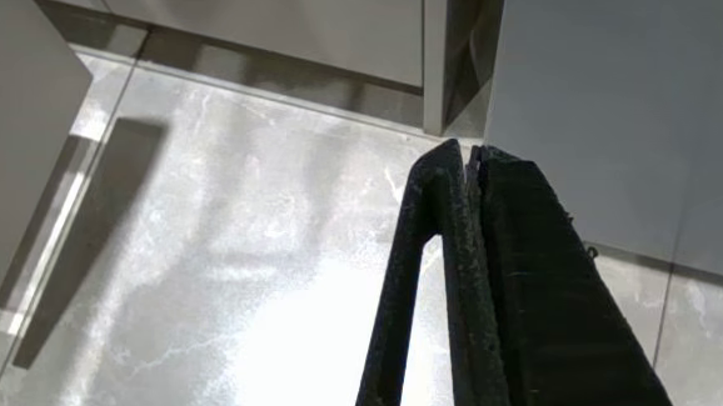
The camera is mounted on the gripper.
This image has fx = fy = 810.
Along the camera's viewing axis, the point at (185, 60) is 896 mm out.
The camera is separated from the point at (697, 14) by 388 mm.
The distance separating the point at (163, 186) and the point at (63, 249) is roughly 117 mm.
